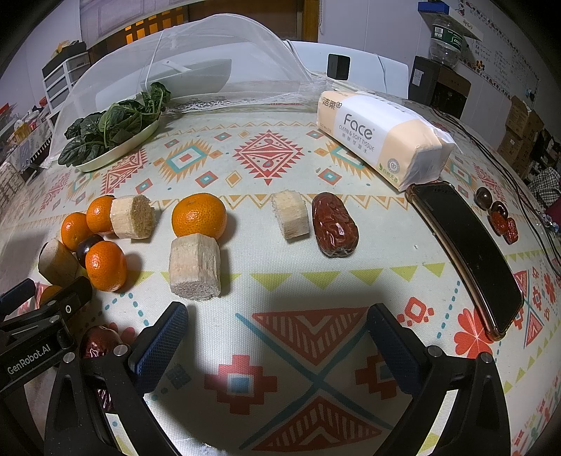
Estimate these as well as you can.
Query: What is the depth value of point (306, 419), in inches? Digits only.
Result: 3.1
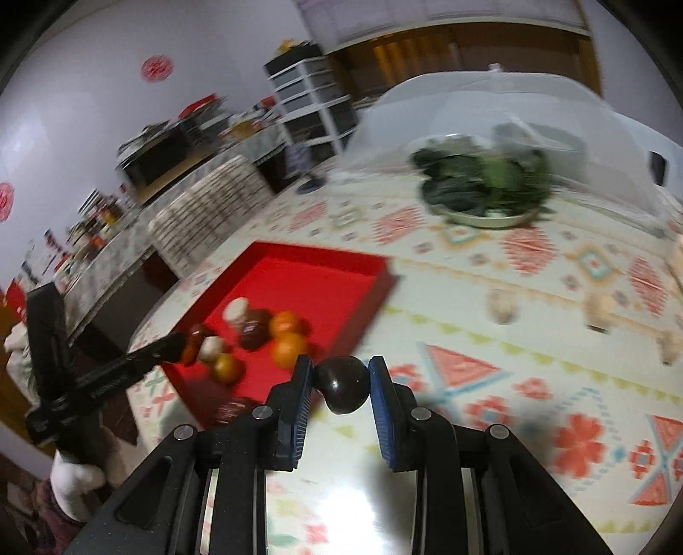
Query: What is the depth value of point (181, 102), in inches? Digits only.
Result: 48.2
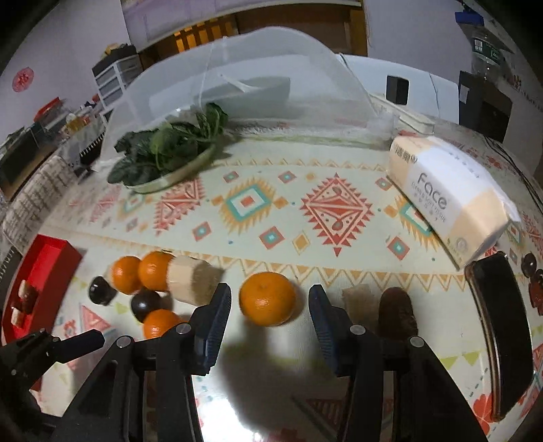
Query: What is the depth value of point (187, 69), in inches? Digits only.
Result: 13.2
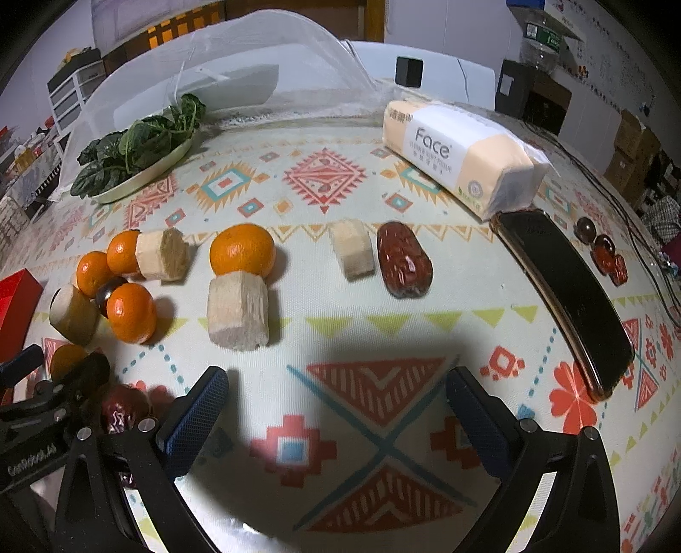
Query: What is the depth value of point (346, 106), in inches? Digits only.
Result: 10.3
